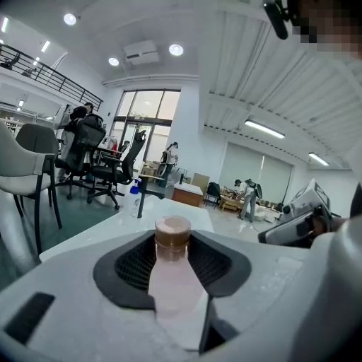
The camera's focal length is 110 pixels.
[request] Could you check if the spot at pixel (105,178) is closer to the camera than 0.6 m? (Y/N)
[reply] N
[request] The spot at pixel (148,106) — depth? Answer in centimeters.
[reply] 447.2 cm
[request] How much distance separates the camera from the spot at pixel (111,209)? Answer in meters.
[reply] 1.246 m
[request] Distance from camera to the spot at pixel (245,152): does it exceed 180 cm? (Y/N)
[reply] Y
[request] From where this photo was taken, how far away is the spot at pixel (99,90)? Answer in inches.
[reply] 147.4 in
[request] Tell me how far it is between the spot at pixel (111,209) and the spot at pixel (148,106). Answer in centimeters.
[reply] 526.7 cm
